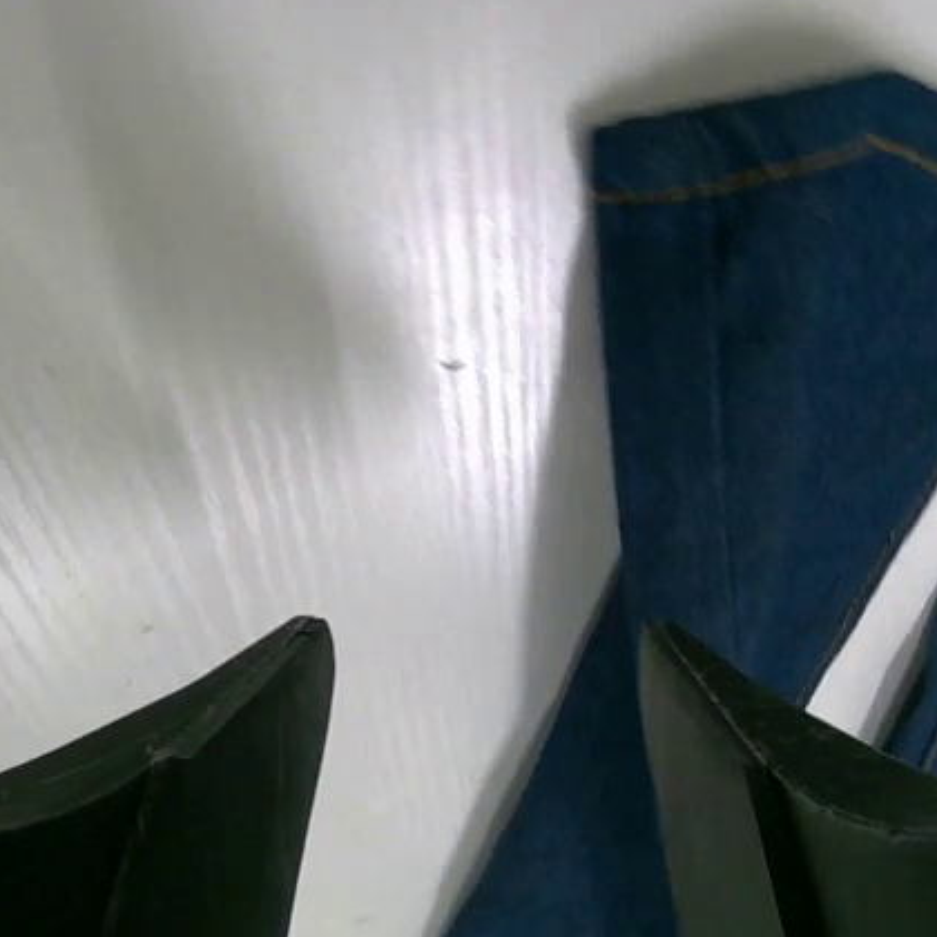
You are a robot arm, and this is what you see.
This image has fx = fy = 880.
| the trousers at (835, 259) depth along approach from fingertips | 8.0 cm |
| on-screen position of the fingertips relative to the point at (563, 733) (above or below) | Above |
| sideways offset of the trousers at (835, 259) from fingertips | Right 7.4 cm |
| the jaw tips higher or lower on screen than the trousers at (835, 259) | Lower |
